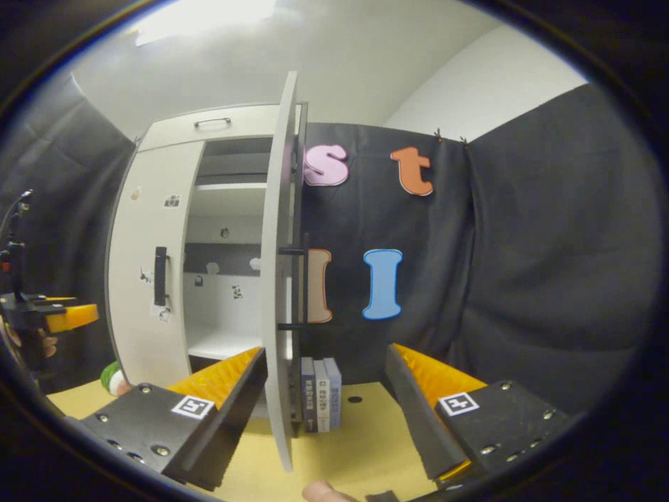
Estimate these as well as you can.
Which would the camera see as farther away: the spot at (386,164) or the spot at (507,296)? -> the spot at (386,164)
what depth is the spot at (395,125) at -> about 1778 mm
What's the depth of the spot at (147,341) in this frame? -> about 361 mm
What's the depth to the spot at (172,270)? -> about 405 mm
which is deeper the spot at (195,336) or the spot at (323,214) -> the spot at (323,214)
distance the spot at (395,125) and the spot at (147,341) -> about 2355 mm
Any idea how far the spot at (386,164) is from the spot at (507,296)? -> about 787 mm
